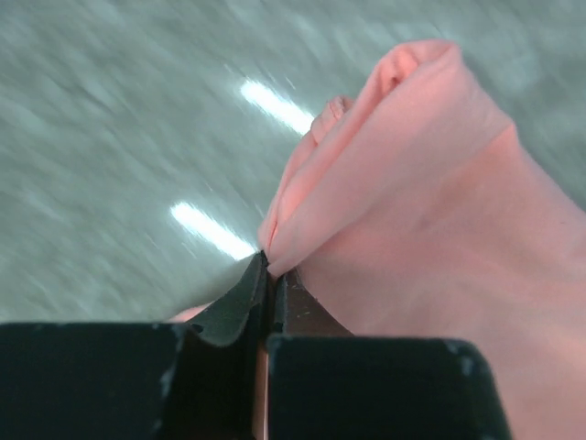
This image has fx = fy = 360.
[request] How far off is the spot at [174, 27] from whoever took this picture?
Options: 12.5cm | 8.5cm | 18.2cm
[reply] 18.2cm
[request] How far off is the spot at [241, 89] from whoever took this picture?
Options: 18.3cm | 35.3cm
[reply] 18.3cm
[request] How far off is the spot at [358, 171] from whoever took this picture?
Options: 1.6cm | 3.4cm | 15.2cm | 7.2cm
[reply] 15.2cm
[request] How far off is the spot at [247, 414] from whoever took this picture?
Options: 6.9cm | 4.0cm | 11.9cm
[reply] 6.9cm
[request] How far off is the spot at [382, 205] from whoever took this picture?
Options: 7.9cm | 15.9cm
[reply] 15.9cm
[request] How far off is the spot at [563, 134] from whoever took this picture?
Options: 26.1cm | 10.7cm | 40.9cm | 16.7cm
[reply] 16.7cm
